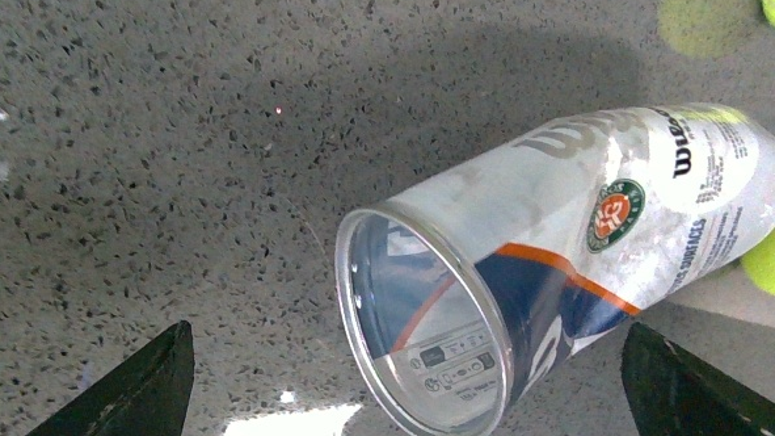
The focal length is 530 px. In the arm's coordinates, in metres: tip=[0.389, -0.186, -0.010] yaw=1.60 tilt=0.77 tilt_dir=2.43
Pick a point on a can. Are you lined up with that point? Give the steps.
Can: pixel (496, 267)
Where the gripper would land if it went straight down: (243, 303)
Gap right in the image ≈ 0.036 m
Gap up in the image ≈ 0.015 m
Image right, in the arm's axes = (cos(yaw), sin(yaw)) = (cos(1.60), sin(1.60)) = (-0.029, 1.000)
Image up, in the arm's axes = (-sin(yaw), cos(yaw)) = (-1.000, -0.029)
Move = gap right · image right + gap up · image up = 0.036 · (-0.029, 1.000) + 0.015 · (-1.000, -0.029) = (-0.016, 0.036) m
Goal = tip + move = (0.389, -0.186) + (-0.016, 0.036) = (0.373, -0.150) m
Distance to move = √((-0.016)² + 0.036²) = 0.039 m
Lined up (within 0.02 m)? 0.039 ≥ 0.02, so no
